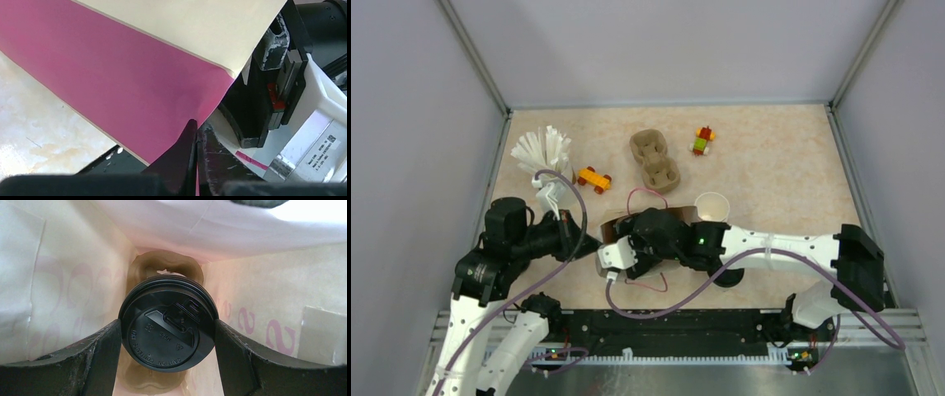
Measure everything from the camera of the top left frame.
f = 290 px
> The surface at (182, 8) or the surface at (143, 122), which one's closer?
The surface at (182, 8)
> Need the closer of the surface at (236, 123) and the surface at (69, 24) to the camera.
The surface at (69, 24)
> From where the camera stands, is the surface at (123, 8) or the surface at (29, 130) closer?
The surface at (123, 8)
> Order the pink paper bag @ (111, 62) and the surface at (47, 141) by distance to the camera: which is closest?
The pink paper bag @ (111, 62)
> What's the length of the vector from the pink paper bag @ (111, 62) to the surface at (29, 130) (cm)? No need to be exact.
22 centimetres
